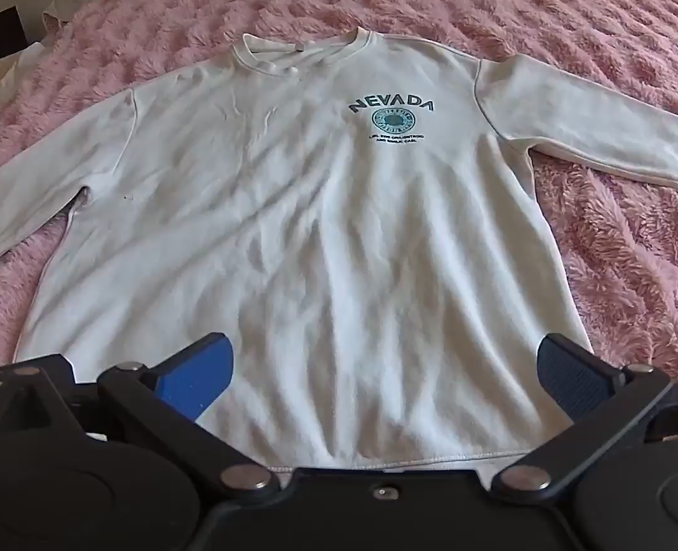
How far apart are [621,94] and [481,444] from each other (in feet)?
1.580

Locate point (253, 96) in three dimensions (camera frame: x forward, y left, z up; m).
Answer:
(0.543, 0.107, 0.215)

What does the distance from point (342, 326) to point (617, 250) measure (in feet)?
0.813

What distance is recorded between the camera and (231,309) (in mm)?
369

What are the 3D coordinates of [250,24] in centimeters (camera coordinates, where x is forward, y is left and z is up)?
(68.5, 15.4, 40.3)

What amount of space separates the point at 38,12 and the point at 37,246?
1.915 meters

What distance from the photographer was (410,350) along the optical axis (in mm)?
331

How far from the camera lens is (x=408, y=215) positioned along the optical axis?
1.352ft

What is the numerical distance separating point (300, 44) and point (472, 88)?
0.816 feet

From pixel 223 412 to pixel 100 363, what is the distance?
0.123m

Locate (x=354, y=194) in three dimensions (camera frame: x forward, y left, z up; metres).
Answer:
(0.431, -0.014, 0.074)

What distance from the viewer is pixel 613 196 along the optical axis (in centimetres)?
39.6

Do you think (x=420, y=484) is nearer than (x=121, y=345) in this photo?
Yes

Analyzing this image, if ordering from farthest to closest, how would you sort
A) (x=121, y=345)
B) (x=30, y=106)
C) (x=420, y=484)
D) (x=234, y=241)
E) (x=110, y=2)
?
(x=110, y=2) > (x=30, y=106) > (x=234, y=241) > (x=121, y=345) > (x=420, y=484)

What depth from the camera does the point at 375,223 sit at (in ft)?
1.343

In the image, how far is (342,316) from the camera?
35.4cm

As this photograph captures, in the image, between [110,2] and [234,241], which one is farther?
[110,2]

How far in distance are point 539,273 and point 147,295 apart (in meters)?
0.326

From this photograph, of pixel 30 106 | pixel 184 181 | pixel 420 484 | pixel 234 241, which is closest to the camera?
pixel 420 484

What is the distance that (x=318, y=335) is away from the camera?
1.126 ft

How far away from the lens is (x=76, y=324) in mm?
365

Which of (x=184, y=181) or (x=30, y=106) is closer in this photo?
(x=184, y=181)

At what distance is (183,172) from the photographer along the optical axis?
0.480 metres
